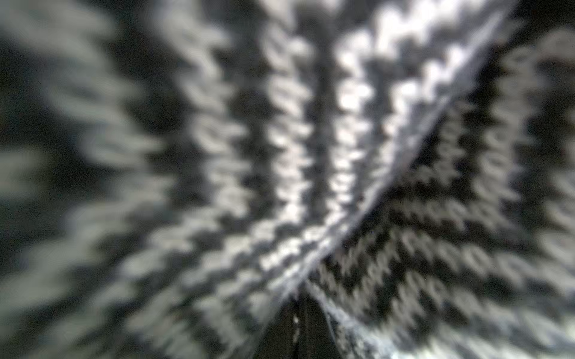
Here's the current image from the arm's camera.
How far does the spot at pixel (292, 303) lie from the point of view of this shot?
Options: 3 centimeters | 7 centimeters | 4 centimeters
7 centimeters
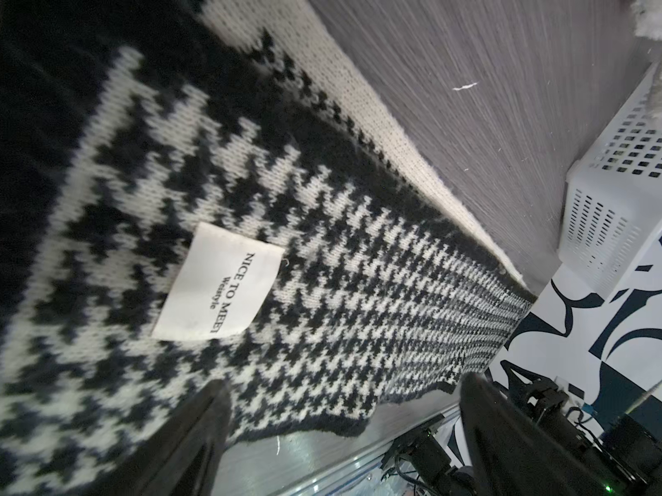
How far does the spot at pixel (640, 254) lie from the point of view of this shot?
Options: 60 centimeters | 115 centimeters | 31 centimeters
31 centimeters
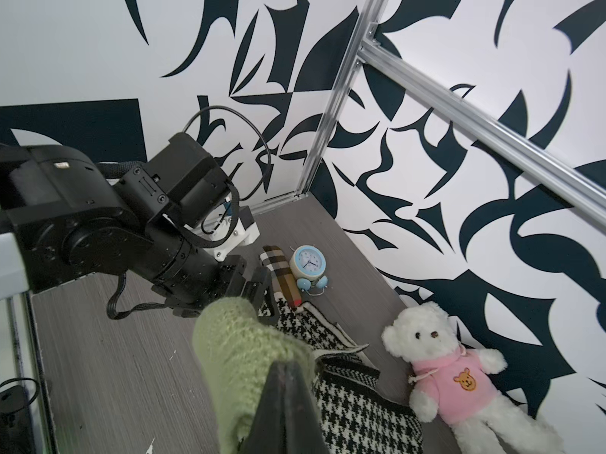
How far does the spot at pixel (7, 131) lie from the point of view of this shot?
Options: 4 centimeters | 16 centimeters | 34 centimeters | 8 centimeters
34 centimeters
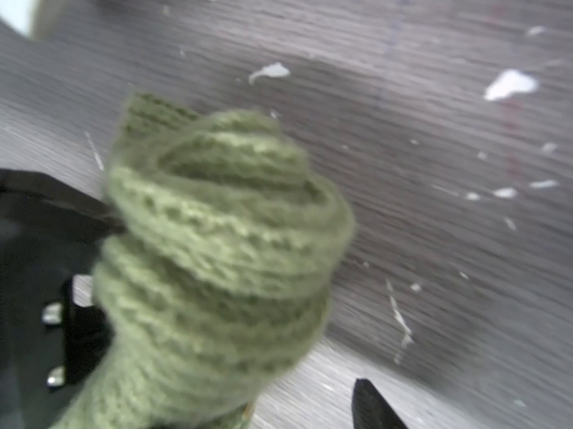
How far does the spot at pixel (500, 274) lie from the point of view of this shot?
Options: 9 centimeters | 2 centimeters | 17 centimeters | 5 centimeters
9 centimeters
